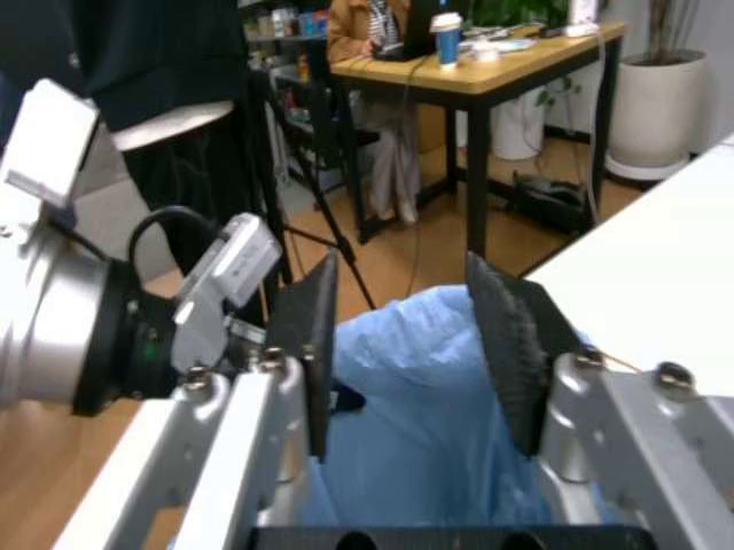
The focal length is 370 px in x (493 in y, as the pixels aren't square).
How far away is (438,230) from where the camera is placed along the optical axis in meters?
2.133

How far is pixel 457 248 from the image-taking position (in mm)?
1989

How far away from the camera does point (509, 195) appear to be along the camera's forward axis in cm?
205.9

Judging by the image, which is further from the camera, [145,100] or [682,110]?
[682,110]

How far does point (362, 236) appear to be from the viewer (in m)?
2.137

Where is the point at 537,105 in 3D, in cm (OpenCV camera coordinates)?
(115.7, -83.5, 246.1)

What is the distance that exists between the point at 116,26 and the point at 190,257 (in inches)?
12.80

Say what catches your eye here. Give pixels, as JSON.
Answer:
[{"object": "bin", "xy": [423, 423]}]

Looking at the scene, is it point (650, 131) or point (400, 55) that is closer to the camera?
point (400, 55)

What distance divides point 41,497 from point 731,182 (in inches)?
74.39

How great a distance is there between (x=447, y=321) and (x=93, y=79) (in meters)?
0.680

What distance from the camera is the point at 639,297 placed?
31.5cm

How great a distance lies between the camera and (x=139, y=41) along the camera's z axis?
23.46 inches

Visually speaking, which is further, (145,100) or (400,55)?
(400,55)

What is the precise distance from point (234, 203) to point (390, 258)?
1331 mm

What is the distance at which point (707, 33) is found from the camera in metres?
1.976

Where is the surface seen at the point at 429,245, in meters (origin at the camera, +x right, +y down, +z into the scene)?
(0.361, -0.113, 2.040)

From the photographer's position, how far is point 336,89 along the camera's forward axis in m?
1.821
